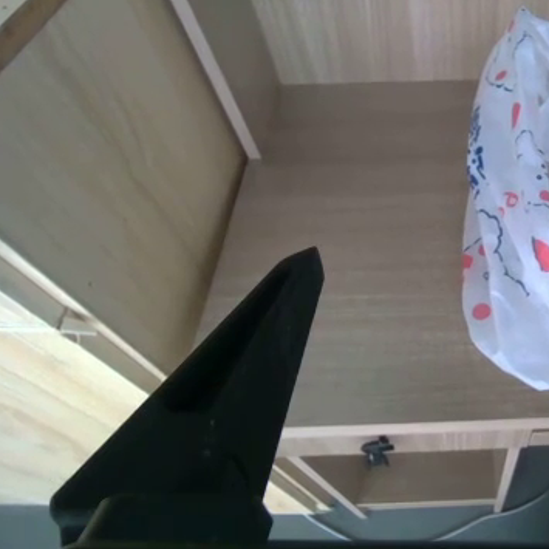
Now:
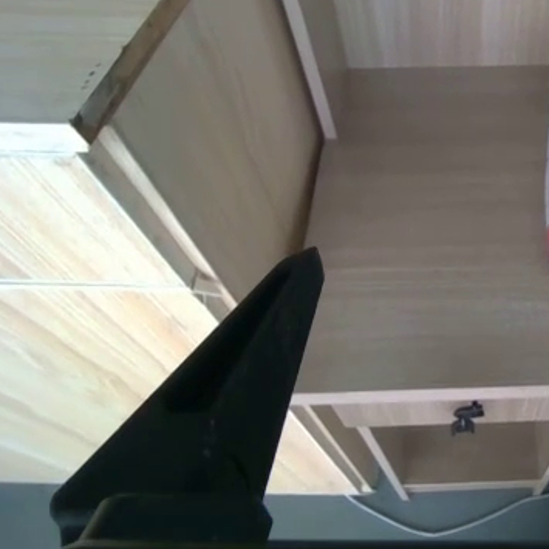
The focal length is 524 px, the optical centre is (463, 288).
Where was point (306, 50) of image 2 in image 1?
[214, 70]
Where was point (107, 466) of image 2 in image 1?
on the gripper
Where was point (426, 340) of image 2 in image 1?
[329, 374]
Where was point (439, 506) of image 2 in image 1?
[398, 525]
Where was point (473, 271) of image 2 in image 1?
[387, 299]
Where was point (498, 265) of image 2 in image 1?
[413, 292]
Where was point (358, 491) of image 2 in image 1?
[311, 510]
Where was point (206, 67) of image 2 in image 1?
[70, 96]
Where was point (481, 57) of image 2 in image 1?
[416, 73]
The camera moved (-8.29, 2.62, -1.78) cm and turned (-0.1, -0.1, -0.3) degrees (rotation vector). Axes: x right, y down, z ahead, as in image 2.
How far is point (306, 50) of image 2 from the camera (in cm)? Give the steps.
Same point in image 1: (214, 70)
Lens distortion: small
With the camera's turn undone = (214, 70) rotated by (0.1, 0.1, 0.3) degrees = (216, 68)
Parallax in x = 216 − 306 = -90 px
Pixels from centre = 216 − 463 = -247 px
Depth = (focal length × move right − pixels from centre × move ahead) ÷ parallax = (524 × (-8.29) − (-247) × (-1.78)) ÷ (-90) = (-4343.96 − 439.66) ÷ (-90) = -4783.62 ÷ (-90) = 53.2 cm
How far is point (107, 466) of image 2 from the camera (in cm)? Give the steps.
Same point in image 1: it moves with the camera, so can't triangulate
Depth by eye ≈ 7.4 cm
